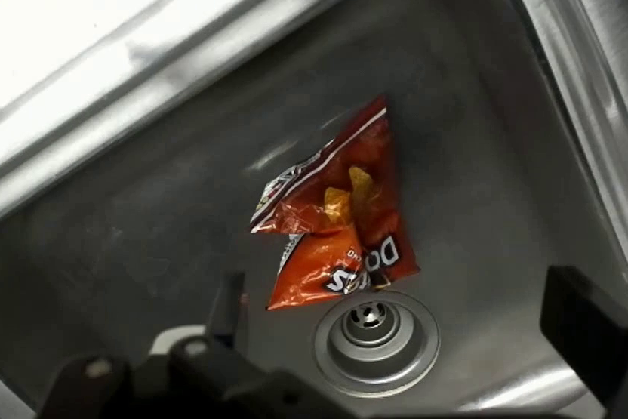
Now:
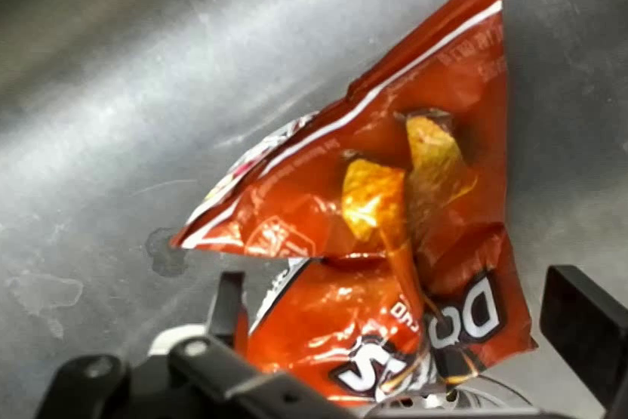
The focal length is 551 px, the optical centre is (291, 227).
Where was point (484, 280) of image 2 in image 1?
[389, 237]
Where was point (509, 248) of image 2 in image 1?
[400, 220]
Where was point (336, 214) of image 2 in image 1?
[322, 212]
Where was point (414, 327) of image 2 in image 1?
[359, 259]
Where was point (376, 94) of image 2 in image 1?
[333, 155]
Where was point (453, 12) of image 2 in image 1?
[364, 114]
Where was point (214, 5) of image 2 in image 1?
[247, 110]
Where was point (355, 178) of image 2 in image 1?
[329, 196]
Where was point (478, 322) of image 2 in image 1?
[388, 257]
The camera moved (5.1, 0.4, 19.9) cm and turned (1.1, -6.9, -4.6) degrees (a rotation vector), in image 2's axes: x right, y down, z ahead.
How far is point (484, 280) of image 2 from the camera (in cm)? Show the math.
Same point in image 1: (389, 237)
Lens distortion: small
Corrected for the turn = (389, 237) rotated by (-1.1, 6.9, 4.6) degrees = (458, 259)
Shift in x = 458 - 484 = -26 px
Pixels from centre = 458 - 291 = 167 px
Depth = (focal length * move right - pixels from centre * move ahead) / shift = (551 * 5.1 - 167 * 19.9) / (-26) = (2810.1 - 3323.3) / (-26) = -513.2 / (-26) = 19.7 cm
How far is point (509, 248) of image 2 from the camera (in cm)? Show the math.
Same point in image 1: (400, 220)
Lens distortion: small
Corrected for the turn = (400, 220) rotated by (-1.1, 6.9, 4.6) degrees = (471, 242)
Shift in x = 471 - 509 = -38 px
Pixels from centre = 471 - 291 = 180 px
Depth = (focal length * move right - pixels from centre * move ahead) / shift = (551 * 5.1 - 180 * 19.9) / (-38) = (2810.1 - 3582) / (-38) = -771.9 / (-38) = 20.3 cm
